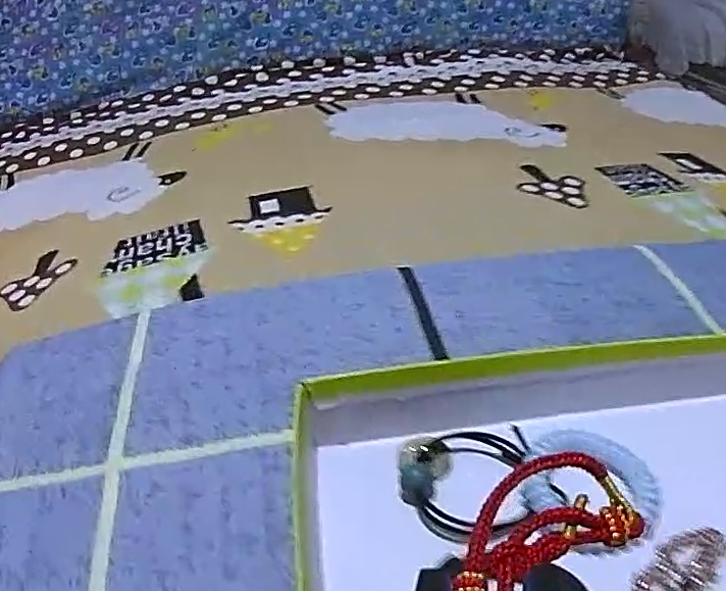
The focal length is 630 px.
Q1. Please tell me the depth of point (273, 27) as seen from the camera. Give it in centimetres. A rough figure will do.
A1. 122 cm

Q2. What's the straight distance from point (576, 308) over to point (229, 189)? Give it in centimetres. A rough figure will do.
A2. 50 cm

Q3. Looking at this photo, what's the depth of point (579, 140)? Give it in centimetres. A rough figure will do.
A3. 84 cm

